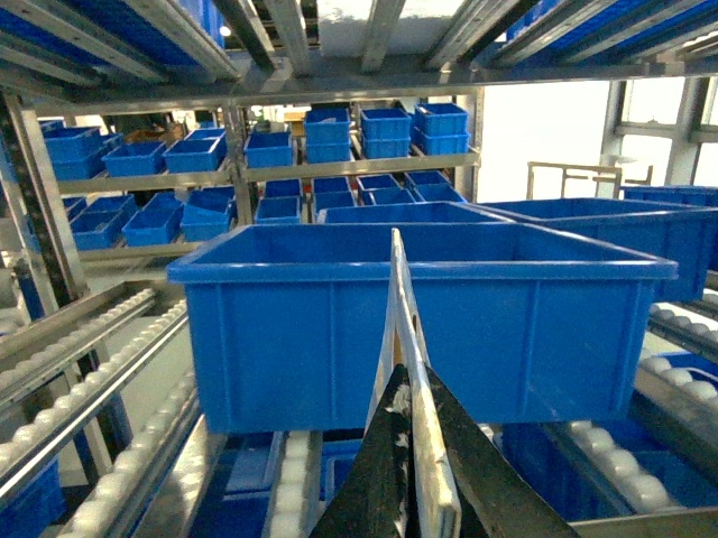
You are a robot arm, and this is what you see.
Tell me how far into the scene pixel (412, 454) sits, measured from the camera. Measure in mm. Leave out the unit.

78

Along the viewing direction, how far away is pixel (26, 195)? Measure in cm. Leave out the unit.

89.9

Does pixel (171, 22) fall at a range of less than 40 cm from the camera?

No.

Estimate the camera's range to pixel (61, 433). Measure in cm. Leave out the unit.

55.7

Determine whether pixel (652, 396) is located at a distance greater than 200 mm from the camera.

Yes.

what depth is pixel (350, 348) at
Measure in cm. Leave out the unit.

42.5

